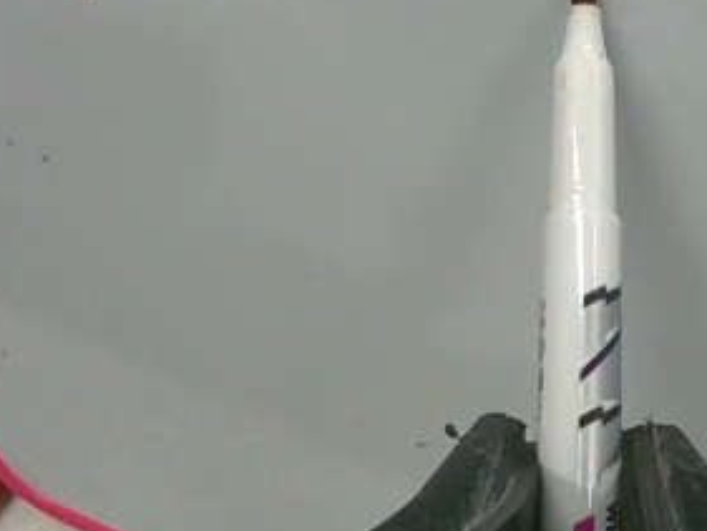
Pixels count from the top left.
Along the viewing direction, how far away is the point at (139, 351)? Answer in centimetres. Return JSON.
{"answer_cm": 25.2}
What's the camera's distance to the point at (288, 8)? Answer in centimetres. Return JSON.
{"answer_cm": 18.2}
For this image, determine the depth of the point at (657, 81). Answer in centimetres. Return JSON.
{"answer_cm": 15.3}
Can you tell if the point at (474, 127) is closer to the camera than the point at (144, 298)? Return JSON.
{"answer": true}
